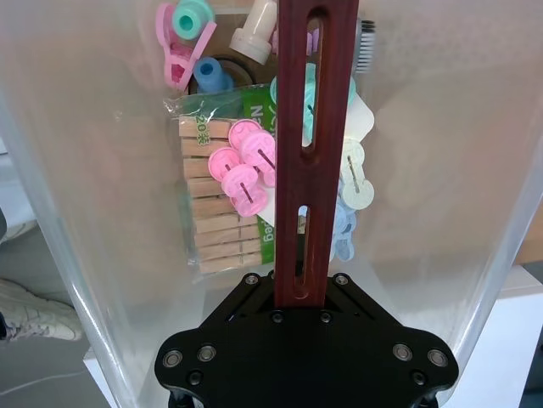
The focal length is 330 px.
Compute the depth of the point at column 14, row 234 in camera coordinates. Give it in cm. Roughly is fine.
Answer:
~86 cm
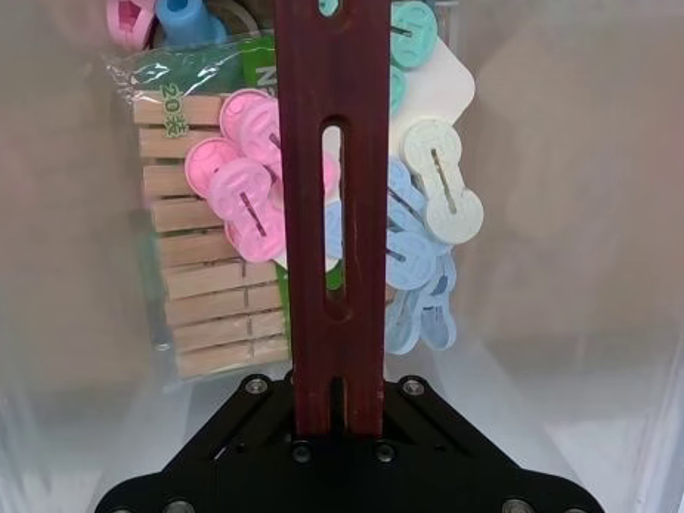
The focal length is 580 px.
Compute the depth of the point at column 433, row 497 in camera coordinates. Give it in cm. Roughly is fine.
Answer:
~12 cm
